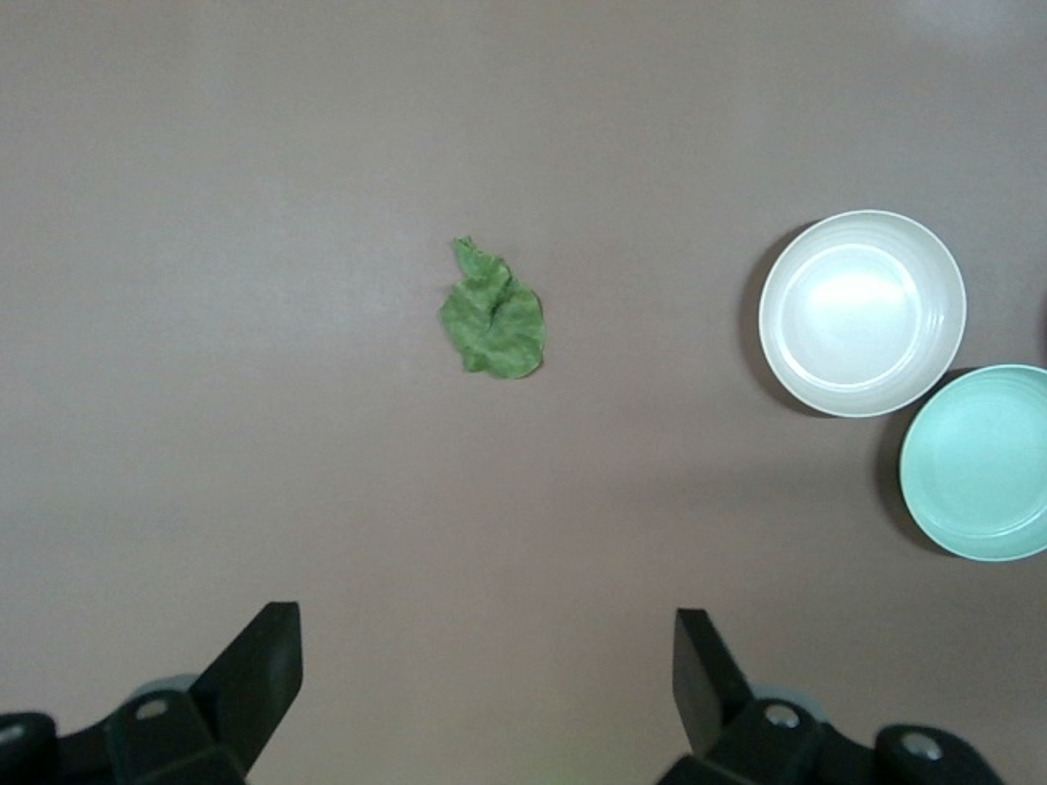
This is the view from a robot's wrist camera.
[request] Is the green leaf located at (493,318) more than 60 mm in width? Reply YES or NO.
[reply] YES
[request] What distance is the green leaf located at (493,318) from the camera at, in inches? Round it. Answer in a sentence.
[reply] The estimated depth of the green leaf located at (493,318) from the camera is 25 in.
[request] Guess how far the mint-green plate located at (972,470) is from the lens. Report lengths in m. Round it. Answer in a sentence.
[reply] From the viewpoint of this photo, the mint-green plate located at (972,470) is 0.64 m away.
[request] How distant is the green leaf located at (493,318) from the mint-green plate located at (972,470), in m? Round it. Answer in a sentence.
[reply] In the real scene, the mint-green plate located at (972,470) and the green leaf located at (493,318) are separated by 0.51 m, point to point.
